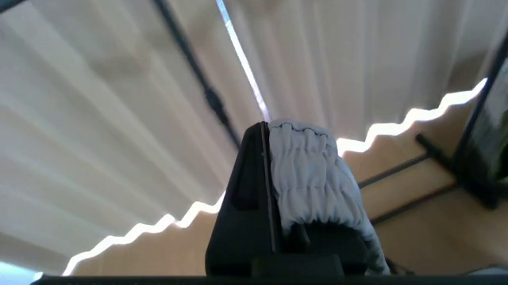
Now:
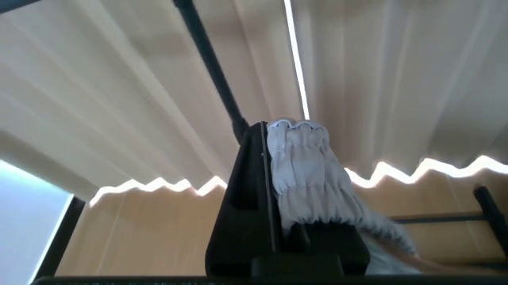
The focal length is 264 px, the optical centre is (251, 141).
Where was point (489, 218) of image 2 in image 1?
[431, 154]
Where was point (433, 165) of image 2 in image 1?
[378, 128]
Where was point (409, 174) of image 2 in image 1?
[363, 140]
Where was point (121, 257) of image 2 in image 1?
out of view
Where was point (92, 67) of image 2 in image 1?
[51, 110]
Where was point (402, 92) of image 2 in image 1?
[331, 67]
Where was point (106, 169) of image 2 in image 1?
[77, 227]
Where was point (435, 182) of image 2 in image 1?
[384, 144]
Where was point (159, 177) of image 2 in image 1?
[138, 223]
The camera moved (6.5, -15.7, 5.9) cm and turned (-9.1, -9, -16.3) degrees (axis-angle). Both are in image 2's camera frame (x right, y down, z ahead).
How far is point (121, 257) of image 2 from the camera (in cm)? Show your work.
Same point in image 1: out of view, so can't triangulate
Estimated depth ≈ 137.4 cm
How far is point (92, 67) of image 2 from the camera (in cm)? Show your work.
Same point in image 1: (51, 110)
Lens distortion: small
With the camera's turn undone = (51, 110) rotated by (9.1, 9, 16.3) degrees = (123, 25)
Parallax in y = 25 - 67 = -42 px
Pixels from centre = 25 - 141 = -116 px
Depth = (focal length · move down - pixels from centre · move ahead) / parallax = (264 · (-15.7) - (-116) · 5.9) / (-42) = (-4144.8 - (-684.4)) / (-42) = -3460.4 / (-42) = 82.4 cm
